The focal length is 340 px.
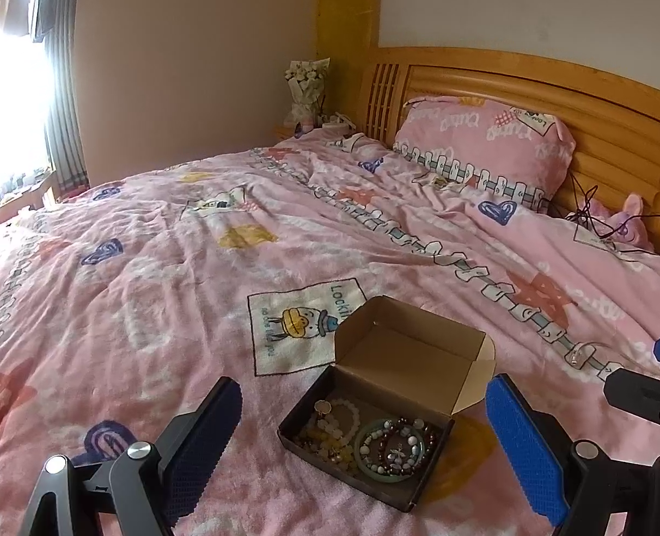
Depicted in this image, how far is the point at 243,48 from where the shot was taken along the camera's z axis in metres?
1.63

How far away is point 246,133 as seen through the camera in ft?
6.13

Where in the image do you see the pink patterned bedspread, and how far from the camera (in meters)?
(146, 302), 0.513 meters

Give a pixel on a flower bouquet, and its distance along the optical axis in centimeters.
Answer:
[307,84], 167.0 centimeters

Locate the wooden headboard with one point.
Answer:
(636, 122)

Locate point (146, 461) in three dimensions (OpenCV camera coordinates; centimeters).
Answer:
(-5.0, 4.9, 6.8)

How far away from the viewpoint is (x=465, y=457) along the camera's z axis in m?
0.28

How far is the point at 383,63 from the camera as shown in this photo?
1.39 metres

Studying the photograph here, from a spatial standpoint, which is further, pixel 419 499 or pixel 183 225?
pixel 183 225

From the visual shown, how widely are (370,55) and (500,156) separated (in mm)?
987

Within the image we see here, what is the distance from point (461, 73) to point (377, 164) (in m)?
0.51

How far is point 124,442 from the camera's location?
293 millimetres

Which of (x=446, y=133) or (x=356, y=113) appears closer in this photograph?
(x=446, y=133)

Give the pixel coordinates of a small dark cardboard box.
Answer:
(408,499)

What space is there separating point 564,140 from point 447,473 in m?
0.93

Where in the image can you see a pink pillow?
[484,139]

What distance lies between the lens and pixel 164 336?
1.448ft

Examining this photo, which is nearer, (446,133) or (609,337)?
(609,337)

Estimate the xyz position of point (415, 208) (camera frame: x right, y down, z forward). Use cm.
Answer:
(22.0, -15.9, 84.9)

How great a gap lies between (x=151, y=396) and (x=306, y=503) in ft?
0.74

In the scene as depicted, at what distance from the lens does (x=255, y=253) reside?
64.5 cm

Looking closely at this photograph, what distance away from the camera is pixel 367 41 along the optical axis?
57.59 inches
